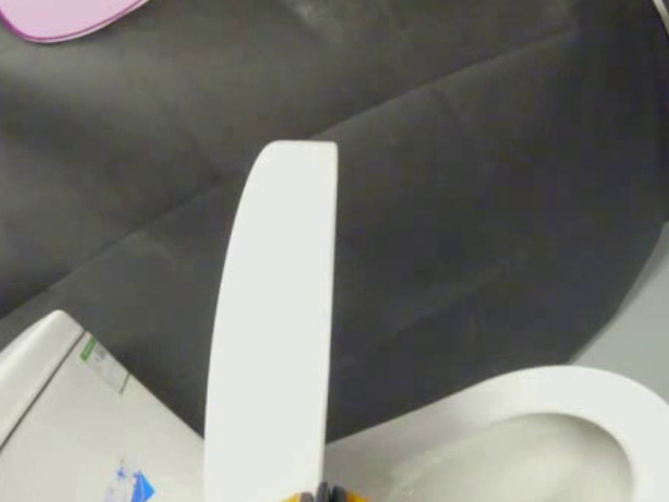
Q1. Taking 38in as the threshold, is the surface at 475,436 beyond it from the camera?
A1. no

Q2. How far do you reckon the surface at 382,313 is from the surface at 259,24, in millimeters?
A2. Just about 511mm.

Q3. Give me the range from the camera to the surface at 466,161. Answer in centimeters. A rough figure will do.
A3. Approximately 72cm.

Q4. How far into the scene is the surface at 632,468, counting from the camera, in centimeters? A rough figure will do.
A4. The camera is 30cm from the surface at 632,468.

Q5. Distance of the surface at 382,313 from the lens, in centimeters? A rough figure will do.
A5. 73cm from the camera.

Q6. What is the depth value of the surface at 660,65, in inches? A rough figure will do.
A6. Approximately 34in.

